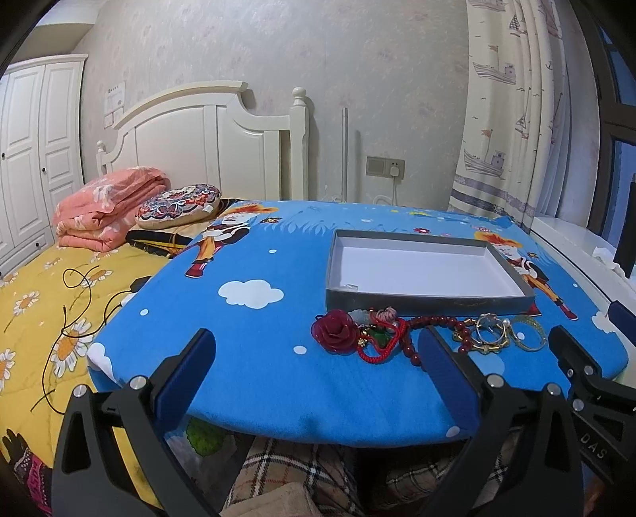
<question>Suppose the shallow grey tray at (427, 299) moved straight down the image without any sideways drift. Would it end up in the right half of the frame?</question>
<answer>yes</answer>
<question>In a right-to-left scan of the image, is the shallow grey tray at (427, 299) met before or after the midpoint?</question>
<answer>before</answer>
